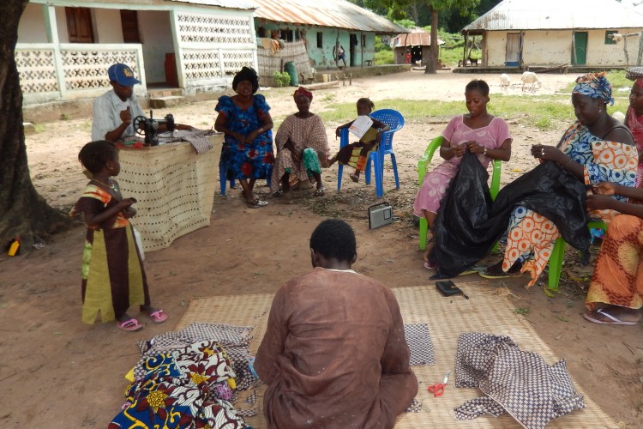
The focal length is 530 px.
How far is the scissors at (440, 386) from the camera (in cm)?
270.7
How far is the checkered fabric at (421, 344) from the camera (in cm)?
309.6
